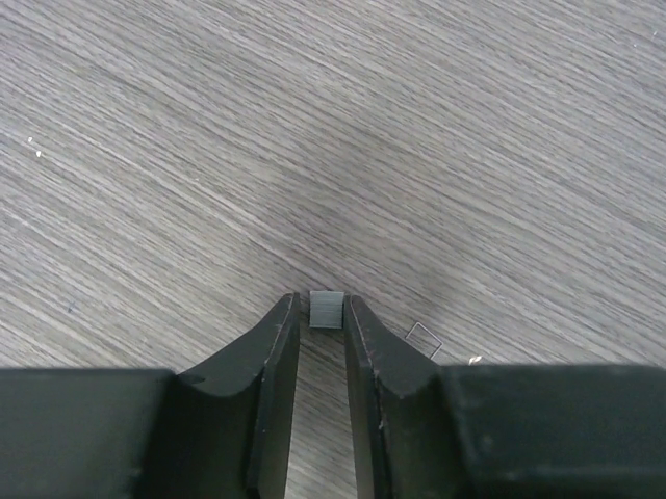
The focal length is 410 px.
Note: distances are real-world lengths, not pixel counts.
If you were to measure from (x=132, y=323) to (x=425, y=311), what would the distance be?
110mm

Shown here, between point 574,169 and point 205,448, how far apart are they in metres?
0.159

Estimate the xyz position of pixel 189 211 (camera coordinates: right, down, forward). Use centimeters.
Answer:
(-5.2, -1.6, 15.4)

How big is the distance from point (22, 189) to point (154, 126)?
0.057 metres

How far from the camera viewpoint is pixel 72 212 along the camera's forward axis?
0.155 m

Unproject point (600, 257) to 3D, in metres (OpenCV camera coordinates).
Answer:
(0.102, 0.001, 0.151)

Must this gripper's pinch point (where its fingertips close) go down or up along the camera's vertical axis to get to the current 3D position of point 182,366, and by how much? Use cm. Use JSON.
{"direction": "down", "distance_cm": 2.4}

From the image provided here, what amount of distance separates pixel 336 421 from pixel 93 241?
0.114m

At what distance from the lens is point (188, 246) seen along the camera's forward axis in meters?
0.154

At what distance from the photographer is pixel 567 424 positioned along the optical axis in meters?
0.031

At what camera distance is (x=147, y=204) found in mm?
155

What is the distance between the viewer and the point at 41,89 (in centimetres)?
15.7

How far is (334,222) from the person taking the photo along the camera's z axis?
153 mm

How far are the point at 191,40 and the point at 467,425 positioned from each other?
170 mm

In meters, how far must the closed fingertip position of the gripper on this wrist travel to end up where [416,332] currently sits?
0.037

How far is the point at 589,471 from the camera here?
2.9cm

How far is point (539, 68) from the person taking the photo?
0.503ft

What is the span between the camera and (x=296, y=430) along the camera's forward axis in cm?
15.1

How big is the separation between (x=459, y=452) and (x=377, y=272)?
0.120 meters

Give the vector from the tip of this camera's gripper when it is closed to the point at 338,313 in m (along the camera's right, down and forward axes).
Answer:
(0.006, 0.004, -0.002)

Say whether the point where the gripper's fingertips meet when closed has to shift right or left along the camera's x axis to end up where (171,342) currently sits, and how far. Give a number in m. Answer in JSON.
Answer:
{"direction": "left", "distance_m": 0.056}

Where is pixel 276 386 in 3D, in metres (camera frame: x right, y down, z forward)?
(-0.010, 0.026, 0.079)
